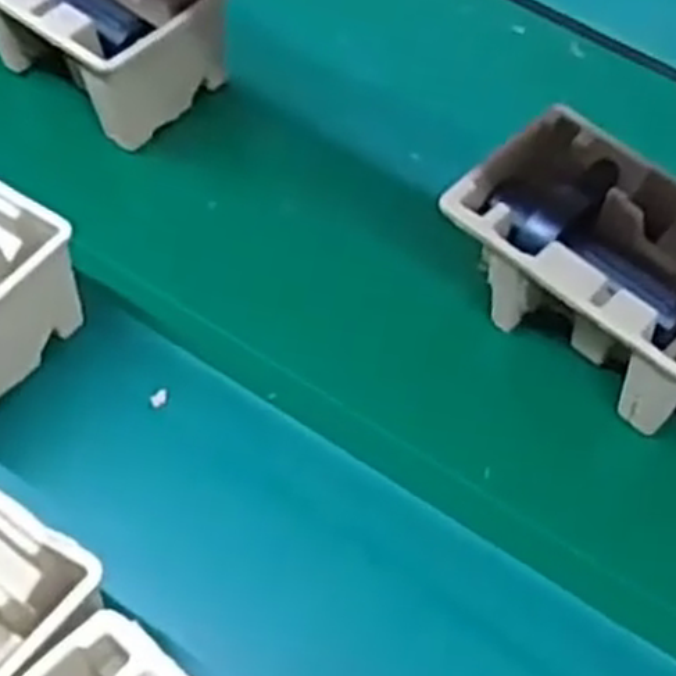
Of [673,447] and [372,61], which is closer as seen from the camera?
[673,447]

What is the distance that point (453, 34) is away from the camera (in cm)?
102.2

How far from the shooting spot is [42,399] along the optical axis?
78.7 centimetres

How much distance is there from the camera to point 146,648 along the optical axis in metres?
0.58

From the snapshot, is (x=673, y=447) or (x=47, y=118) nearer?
(x=673, y=447)

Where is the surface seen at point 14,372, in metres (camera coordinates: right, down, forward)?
(-0.230, 0.026, 0.790)

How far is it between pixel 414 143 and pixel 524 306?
0.744 ft

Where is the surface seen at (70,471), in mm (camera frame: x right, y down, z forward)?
(-185, 94, 757)

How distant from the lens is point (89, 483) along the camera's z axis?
0.75 meters

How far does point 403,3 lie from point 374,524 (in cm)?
56.4

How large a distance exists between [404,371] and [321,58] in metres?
0.33

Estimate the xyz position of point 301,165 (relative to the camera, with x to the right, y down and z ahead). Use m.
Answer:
(-0.030, -0.151, 0.956)

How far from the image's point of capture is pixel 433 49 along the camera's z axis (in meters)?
1.01

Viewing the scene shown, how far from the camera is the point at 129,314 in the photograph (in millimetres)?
836

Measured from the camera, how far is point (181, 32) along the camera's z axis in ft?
2.91

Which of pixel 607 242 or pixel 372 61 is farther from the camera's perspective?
pixel 372 61

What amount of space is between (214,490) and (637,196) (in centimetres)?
37.8

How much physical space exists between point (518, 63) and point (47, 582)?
25.37 inches

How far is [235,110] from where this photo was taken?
96.1cm

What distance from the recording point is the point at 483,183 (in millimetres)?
791

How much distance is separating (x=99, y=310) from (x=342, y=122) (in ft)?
0.92
